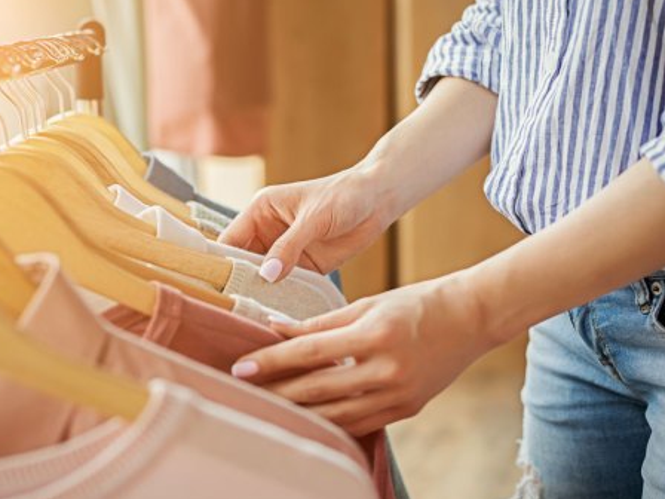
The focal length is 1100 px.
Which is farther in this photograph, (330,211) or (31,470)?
(330,211)

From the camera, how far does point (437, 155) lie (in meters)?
1.16

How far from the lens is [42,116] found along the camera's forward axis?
1.13 meters

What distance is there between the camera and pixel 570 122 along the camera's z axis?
101 cm

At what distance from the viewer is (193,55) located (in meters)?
2.48

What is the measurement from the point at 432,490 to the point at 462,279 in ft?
6.52

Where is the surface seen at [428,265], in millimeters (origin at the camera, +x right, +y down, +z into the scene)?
(296, 48, 3385)

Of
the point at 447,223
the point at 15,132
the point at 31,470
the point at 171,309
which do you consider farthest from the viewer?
the point at 447,223

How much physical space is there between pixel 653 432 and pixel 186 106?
1662mm

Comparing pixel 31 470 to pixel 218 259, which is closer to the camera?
pixel 31 470

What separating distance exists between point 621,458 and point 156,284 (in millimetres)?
599

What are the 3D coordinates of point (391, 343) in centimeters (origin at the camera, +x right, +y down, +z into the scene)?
(4, 7, 77)

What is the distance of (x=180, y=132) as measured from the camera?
2.49m

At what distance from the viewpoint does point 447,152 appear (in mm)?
1170

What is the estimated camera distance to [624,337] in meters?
1.03

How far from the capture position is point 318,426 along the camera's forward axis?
0.72 meters

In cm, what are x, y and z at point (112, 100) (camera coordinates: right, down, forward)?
(-50, -34, 249)

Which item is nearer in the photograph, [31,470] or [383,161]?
[31,470]

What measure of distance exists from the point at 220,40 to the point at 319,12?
93 centimetres

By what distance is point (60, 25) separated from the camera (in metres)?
2.25

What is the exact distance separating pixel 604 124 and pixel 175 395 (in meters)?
0.55

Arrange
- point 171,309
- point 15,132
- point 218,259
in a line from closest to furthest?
point 171,309 < point 218,259 < point 15,132

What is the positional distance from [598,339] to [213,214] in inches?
17.0
